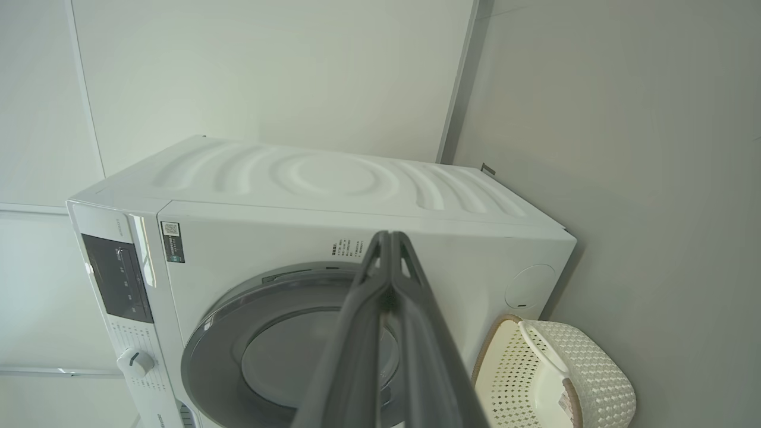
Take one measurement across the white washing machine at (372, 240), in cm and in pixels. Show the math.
Actual span ≈ 75.6 cm
Edge pixels: (106, 323), (516, 196)
Span in the image = sqrt((516 - 106)^2 + (323 - 196)^2) = 429 px
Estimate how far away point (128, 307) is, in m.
0.425
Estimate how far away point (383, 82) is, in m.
1.032
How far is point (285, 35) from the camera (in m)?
0.917
